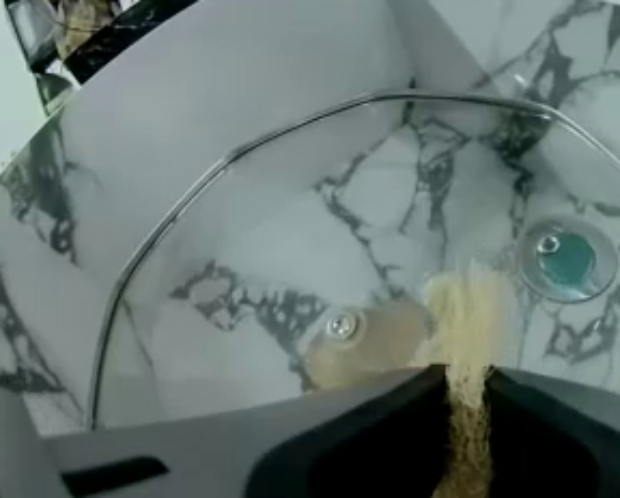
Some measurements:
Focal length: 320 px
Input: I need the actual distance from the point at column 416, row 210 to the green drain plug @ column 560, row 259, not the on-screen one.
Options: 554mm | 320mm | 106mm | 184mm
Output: 106mm
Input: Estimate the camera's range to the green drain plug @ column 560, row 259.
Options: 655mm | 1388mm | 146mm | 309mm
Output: 146mm
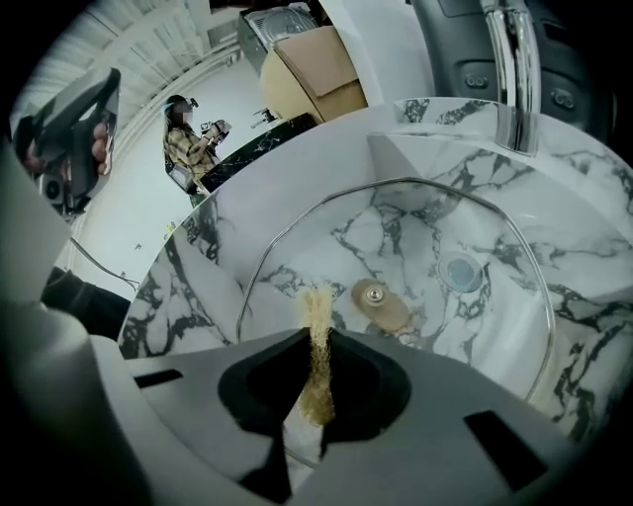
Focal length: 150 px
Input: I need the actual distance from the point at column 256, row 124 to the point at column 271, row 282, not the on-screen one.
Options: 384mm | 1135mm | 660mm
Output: 1135mm
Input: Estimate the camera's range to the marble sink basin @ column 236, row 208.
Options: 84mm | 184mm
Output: 184mm
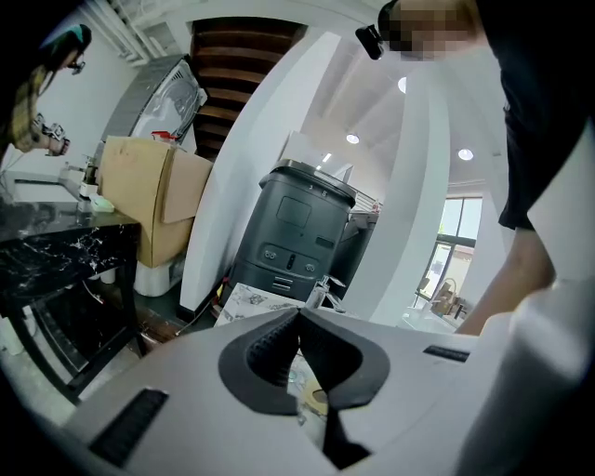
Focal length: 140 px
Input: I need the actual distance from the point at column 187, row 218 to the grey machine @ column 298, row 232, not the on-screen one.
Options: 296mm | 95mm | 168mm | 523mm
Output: 523mm
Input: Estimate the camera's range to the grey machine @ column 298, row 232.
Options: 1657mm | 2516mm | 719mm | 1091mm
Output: 719mm
